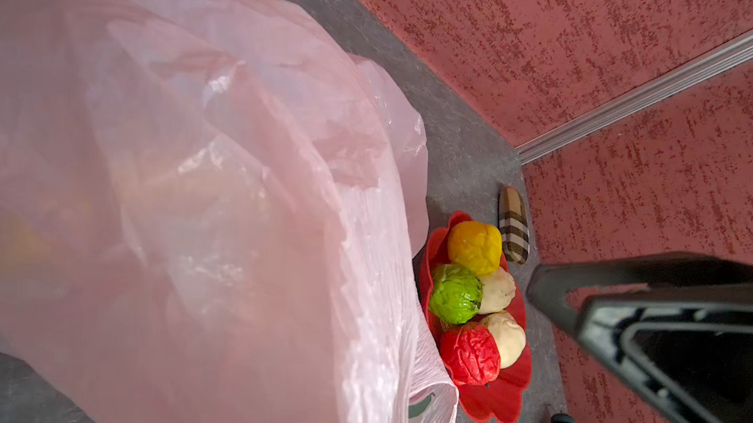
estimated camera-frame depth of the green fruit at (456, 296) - 42.1 centimeters
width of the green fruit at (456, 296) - 6.0 centimeters
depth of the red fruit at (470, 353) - 40.7 centimeters
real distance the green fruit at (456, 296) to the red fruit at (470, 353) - 6.3 centimeters
